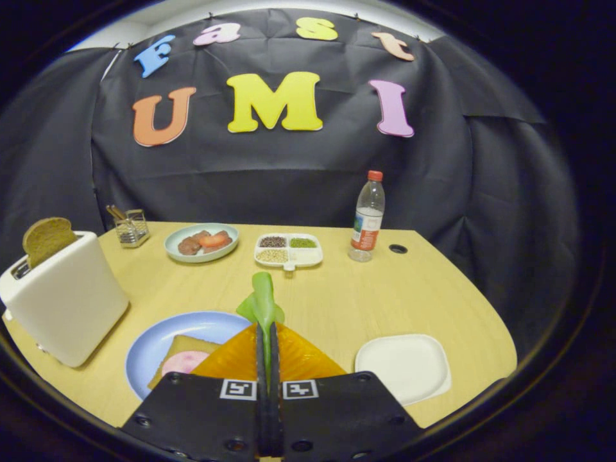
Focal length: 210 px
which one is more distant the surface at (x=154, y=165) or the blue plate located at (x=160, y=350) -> The surface at (x=154, y=165)
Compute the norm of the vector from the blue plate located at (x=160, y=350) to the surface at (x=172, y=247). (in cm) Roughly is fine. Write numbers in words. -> Thirty-seven centimetres
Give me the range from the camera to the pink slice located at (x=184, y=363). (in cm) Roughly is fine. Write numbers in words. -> Fifteen centimetres
